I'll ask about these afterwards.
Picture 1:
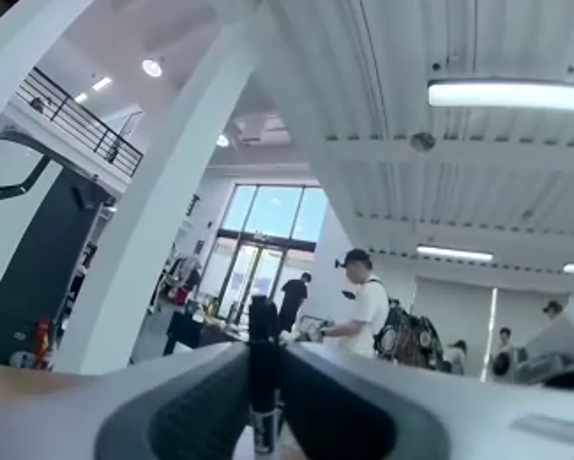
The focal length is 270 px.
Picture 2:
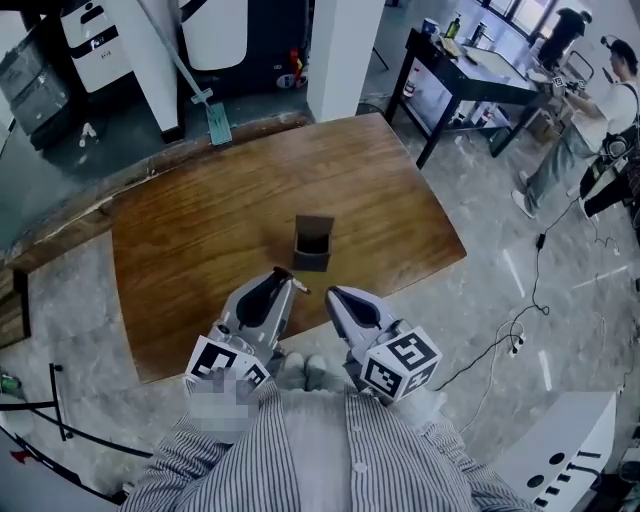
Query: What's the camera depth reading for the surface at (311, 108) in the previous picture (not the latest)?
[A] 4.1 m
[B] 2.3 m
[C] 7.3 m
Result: B
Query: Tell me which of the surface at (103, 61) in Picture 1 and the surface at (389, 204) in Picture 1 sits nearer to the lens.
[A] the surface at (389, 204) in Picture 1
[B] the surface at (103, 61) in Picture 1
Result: A
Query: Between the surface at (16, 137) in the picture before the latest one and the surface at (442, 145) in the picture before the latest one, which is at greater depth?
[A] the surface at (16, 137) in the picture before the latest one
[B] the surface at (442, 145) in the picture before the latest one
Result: B
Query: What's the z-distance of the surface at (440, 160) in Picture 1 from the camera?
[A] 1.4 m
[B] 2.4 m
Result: B
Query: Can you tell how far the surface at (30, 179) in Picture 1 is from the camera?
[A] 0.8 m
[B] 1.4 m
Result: A
